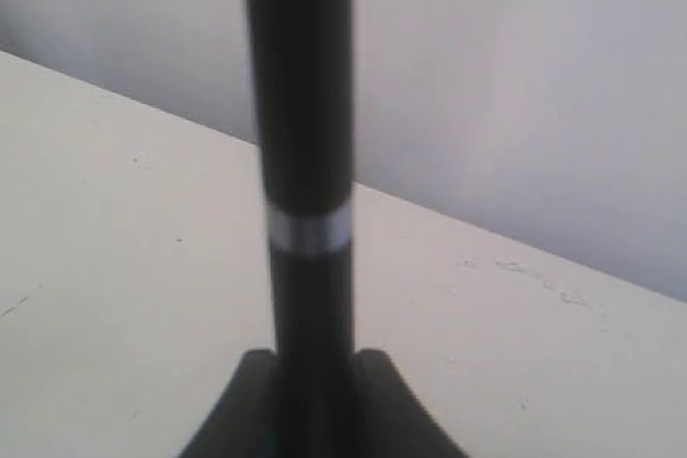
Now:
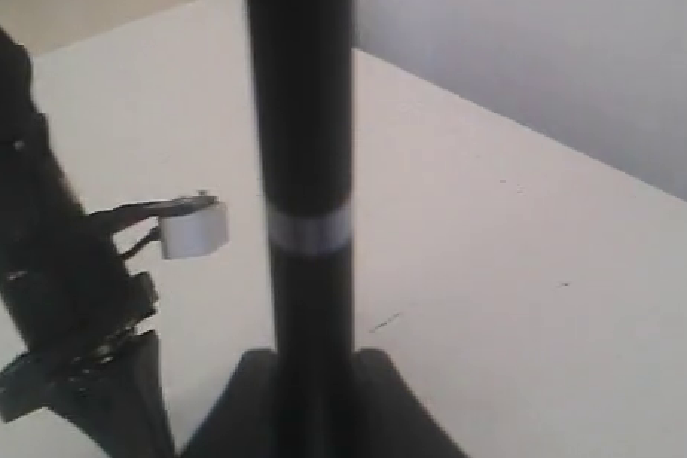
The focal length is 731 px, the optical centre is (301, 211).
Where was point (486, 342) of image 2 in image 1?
[109, 304]
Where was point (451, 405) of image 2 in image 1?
[72, 365]
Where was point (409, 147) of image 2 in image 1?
[50, 143]
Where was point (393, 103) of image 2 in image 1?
[36, 103]
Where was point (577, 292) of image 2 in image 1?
[190, 244]
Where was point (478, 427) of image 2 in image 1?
[95, 378]
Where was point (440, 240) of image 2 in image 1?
[74, 222]
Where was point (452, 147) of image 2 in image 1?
[91, 137]
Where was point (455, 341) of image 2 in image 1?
[81, 309]
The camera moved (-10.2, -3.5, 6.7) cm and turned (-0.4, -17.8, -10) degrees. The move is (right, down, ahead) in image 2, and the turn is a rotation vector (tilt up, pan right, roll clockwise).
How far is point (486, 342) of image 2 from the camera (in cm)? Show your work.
In image 1: (109, 304)
Lens distortion: small
Without the rotation = (109, 304) rotated by (0.4, 17.8, 10) degrees = (327, 282)
Shift in x = 327 - 486 = -159 px
Pixels from centre = 327 - 301 = 26 px
Depth = (focal length * move right - pixels from centre * move ahead) / shift = (731 * (-10.2) - 26 * 6.7) / (-159) = (-7456.2 - 174.2) / (-159) = -7630.4 / (-159) = 48.0 cm
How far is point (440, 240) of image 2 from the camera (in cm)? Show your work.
In image 1: (74, 222)
Lens distortion: small
Without the rotation = (74, 222) rotated by (0.4, 17.8, 10) degrees = (309, 198)
Shift in x = 309 - 440 = -131 px
Pixels from centre = 309 - 301 = 8 px
Depth = (focal length * move right - pixels from centre * move ahead) / shift = (731 * (-10.2) - 8 * 6.7) / (-131) = (-7456.2 - 53.6) / (-131) = -7509.8 / (-131) = 57.3 cm
